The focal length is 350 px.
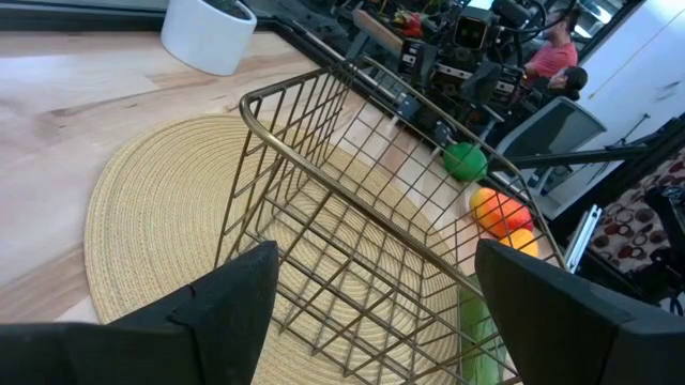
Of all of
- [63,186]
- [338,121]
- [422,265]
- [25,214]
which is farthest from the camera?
[338,121]

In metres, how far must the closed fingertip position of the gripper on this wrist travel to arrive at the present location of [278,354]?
0.142

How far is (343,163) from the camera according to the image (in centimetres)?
45.4

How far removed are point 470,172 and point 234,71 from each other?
442mm

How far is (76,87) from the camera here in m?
0.290

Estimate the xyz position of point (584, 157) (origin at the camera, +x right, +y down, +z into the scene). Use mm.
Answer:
(486, -79, 697)

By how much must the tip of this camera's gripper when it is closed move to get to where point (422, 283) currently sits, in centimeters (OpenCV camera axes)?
(6.8, 7.0, 24.2)

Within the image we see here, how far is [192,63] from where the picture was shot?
0.420 m

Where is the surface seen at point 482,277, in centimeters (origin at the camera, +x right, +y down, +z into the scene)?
(4.1, 2.4, 10.3)

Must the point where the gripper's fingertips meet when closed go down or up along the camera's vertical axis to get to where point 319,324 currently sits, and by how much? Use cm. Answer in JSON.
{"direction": "down", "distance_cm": 7.3}

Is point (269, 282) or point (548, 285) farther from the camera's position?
point (269, 282)

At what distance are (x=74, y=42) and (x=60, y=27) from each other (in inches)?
0.78

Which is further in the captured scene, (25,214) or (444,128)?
(444,128)

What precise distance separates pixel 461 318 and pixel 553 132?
8.407 feet

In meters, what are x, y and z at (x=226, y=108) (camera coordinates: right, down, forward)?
(-0.136, -0.101, 0.395)

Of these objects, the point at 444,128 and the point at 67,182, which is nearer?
the point at 67,182

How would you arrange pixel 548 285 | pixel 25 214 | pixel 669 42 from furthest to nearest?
1. pixel 669 42
2. pixel 25 214
3. pixel 548 285

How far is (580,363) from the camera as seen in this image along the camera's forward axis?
66 mm

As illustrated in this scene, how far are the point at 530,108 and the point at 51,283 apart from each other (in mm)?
2820

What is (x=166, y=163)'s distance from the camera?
281mm

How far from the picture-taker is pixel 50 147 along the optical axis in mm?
236

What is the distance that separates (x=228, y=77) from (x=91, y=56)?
0.511 feet

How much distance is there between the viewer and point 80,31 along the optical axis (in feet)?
1.144

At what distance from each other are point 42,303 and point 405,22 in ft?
8.200

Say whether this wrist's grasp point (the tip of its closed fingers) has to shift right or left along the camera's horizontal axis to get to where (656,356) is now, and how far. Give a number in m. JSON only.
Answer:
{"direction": "right", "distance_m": 0.036}

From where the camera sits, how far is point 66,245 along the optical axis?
195 mm

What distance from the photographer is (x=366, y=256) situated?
0.339 metres
